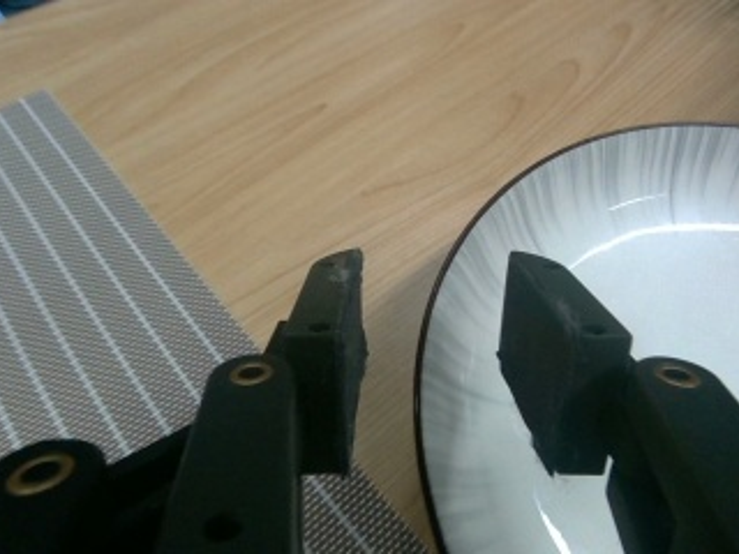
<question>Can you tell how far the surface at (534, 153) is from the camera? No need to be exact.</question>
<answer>~220 mm</answer>
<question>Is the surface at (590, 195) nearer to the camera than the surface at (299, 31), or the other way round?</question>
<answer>the surface at (590, 195)</answer>
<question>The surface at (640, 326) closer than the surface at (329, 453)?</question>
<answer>no</answer>
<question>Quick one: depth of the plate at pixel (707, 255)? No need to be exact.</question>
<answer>~182 mm</answer>
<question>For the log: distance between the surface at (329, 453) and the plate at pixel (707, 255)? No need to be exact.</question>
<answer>~171 mm</answer>
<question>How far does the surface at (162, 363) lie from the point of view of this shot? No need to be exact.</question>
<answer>~173 mm</answer>
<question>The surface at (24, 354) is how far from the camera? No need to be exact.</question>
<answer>~178 mm</answer>
